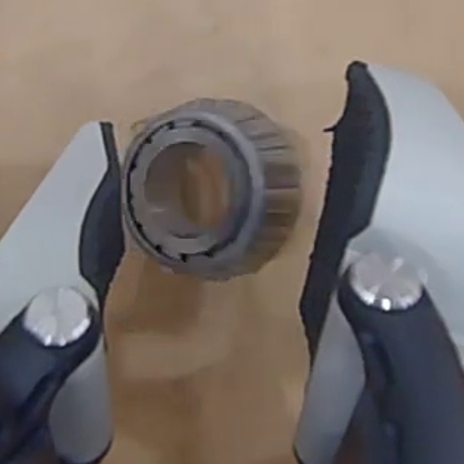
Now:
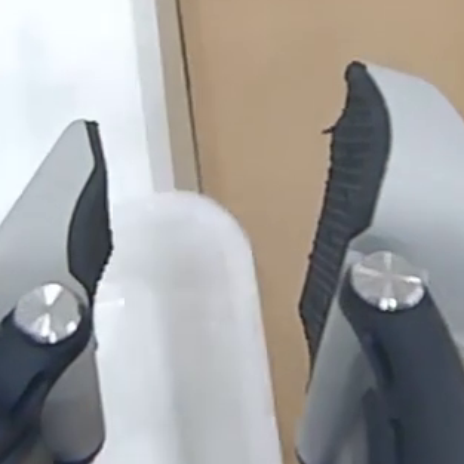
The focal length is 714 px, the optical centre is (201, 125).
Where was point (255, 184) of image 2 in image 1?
out of view
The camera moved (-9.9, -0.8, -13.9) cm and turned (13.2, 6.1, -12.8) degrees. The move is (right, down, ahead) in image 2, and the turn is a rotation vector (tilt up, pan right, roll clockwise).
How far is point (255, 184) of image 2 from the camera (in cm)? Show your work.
Same point in image 1: out of view, so can't triangulate
Estimated depth ≈ 29.4 cm
